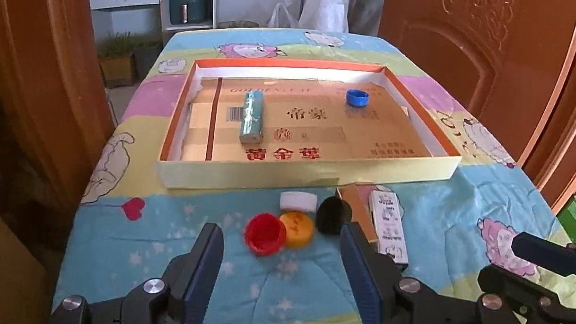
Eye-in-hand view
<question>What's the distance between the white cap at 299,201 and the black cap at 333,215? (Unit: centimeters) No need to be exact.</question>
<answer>Looks like 3 cm.</answer>
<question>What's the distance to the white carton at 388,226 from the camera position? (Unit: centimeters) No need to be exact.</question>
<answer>That's 22 cm.</answer>
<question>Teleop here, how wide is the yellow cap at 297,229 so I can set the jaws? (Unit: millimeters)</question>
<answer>I'd estimate 23 mm.</answer>
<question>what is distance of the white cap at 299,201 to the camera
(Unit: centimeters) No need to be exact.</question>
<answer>I'd estimate 22 cm.</answer>
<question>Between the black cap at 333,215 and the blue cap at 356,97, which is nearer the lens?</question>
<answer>The black cap sits closer.</answer>
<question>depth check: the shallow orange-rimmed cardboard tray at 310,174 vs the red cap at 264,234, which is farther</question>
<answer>the shallow orange-rimmed cardboard tray</answer>
